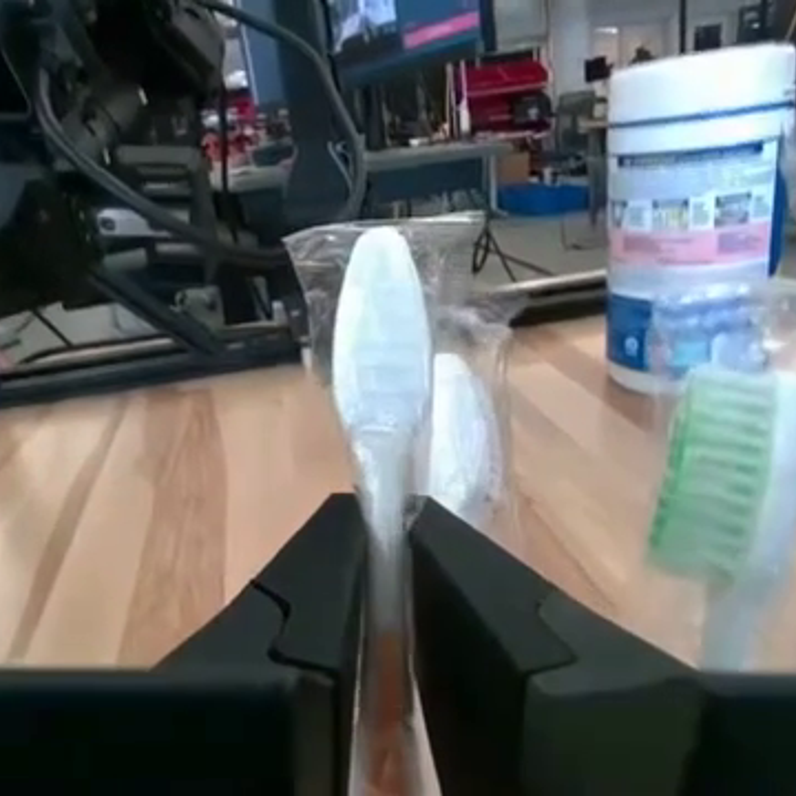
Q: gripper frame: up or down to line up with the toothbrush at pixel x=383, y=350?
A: up
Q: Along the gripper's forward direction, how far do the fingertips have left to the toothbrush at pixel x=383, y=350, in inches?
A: 0.3in
